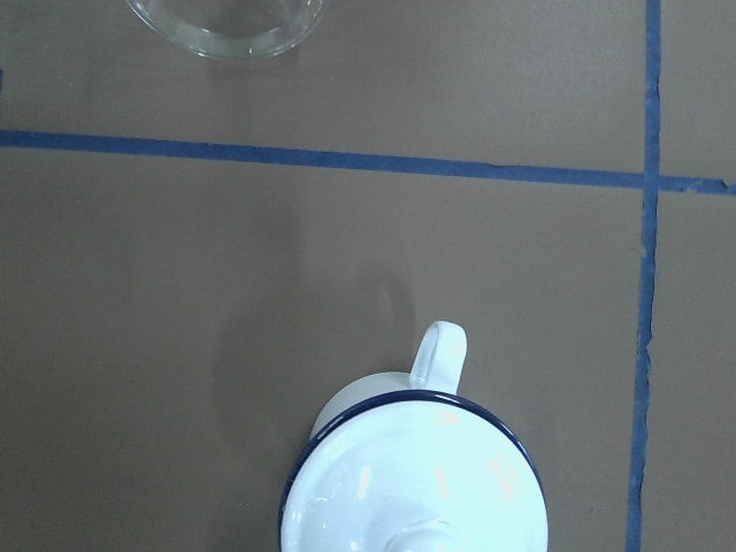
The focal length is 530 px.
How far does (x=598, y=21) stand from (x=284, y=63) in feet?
0.64

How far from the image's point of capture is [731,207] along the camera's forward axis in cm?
33.3

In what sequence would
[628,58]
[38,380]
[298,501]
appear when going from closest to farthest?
[298,501] < [38,380] < [628,58]

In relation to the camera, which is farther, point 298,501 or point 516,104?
point 516,104

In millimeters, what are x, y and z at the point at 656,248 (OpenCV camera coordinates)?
(178, -18, 330)

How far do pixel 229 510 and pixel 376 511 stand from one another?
0.14m

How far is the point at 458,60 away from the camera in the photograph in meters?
0.33

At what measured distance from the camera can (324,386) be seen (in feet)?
1.03

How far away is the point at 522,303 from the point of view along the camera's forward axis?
324 millimetres

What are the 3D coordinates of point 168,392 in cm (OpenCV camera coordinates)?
(-11.5, 6.6, 30.8)

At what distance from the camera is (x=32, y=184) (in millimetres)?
307

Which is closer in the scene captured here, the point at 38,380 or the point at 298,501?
the point at 298,501

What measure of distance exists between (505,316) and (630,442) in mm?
110

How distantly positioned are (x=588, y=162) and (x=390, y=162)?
0.402ft

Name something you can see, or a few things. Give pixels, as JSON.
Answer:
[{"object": "lid", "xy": [415, 472]}]

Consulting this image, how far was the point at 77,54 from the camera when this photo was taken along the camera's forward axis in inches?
12.25

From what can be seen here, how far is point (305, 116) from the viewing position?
0.32 meters

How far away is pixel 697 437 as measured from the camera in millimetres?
329
